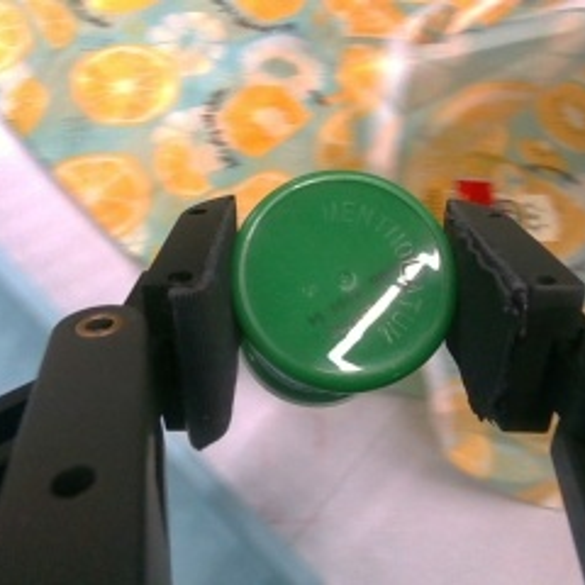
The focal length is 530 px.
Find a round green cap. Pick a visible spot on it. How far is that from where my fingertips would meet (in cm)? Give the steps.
Where the fingertips would meet: pixel (328, 269), depth ≈ 10.8 cm
Round green cap: pixel (342, 286), depth ≈ 8.5 cm
Forward = object depth − fingertip depth = 8.5 − 10.8 = -2.3 cm
Right of the fingertips ≈ 0.1 cm
Down from the fingertips ≈ 0.4 cm
Straight-line distance = √(forward² + right² + down²) = √((-2.3)² + 0.1² + 0.4²) = 2.3 cm
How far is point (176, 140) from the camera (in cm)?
26.2
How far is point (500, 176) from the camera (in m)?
0.254
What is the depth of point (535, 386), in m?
0.079
